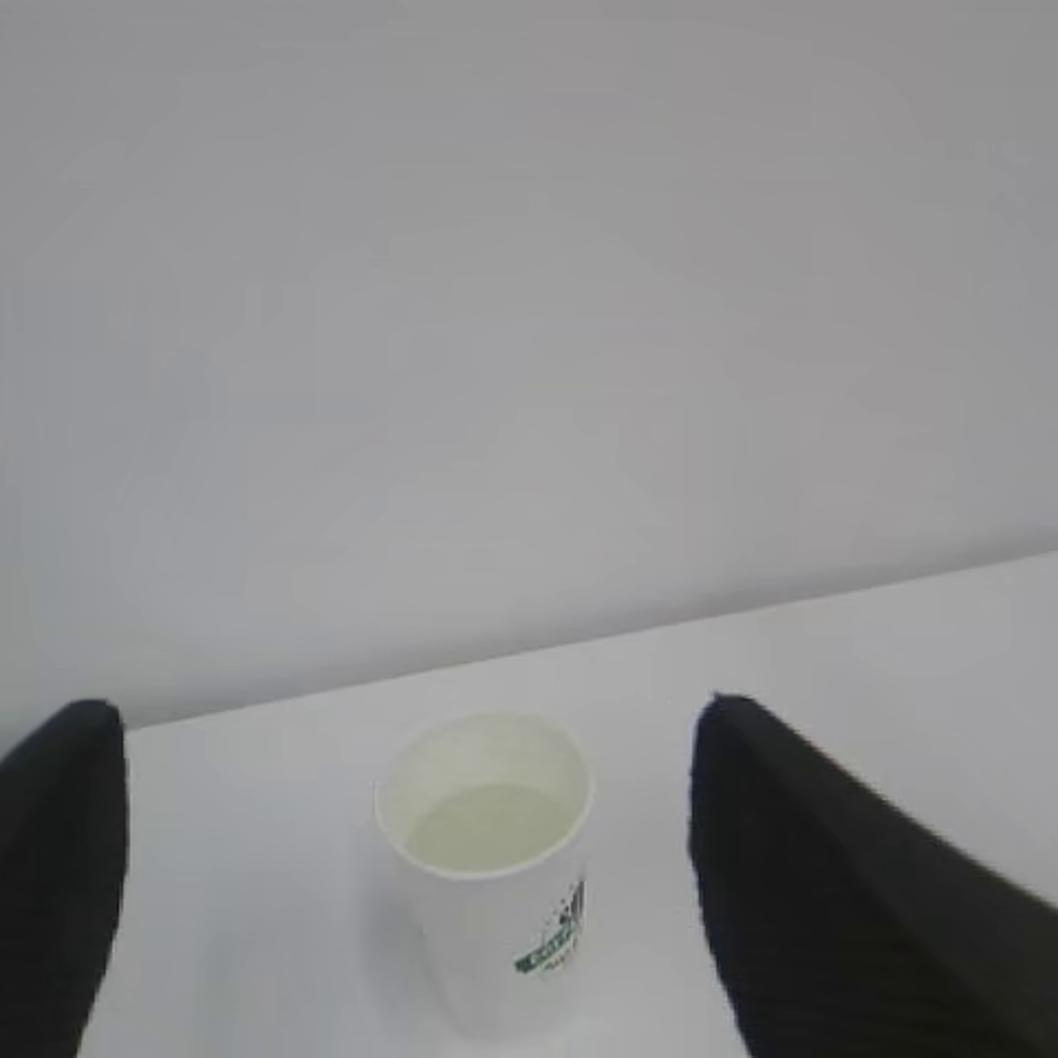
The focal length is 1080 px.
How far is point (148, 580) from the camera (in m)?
0.628
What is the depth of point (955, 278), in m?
0.589
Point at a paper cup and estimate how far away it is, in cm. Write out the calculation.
Location: (472, 854)
Edge pixels: (456, 722), (562, 1012)
Apparent span = sqrt((562 - 456)**2 + (1012 - 722)**2) = 309 px
Physical span ~ 12.1 cm
Depth = focal length * physical span / apparent span = 1080 * 12.1 / 309 = 42.3 cm
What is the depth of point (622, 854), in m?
0.520
